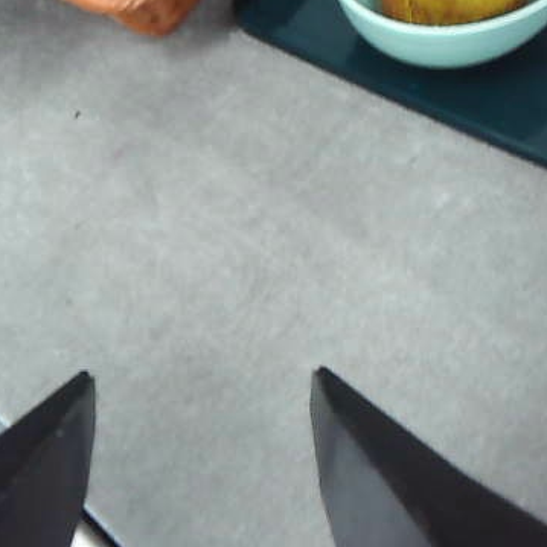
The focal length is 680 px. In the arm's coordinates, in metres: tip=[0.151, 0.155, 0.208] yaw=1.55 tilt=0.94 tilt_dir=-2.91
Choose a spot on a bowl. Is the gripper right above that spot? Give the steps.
Bowl: pixel (447, 46)
Going straight down, the gripper lands at: (346, 524)
Gap right in the image ~ 0.070 m
Gap up in the image ~ 0.193 m
Image right, in the arm's axes = (cos(yaw), sin(yaw)) = (cos(1.55), sin(1.55)) = (0.021, 1.000)
Image up, in the arm's axes = (-sin(yaw), cos(yaw)) = (-1.000, 0.021)
Move = gap right * image right + gap up * image up = 0.070 * (0.021, 1.000) + 0.193 * (-1.000, 0.021) = (-0.192, 0.074) m
Goal = tip + move = (0.151, 0.155) + (-0.192, 0.074) = (-0.041, 0.229) m
Length of the move = sqrt((-0.192)**2 + 0.074**2) = 0.206 m
Lined up (within 0.02 m)? 0.206 >= 0.02, so no
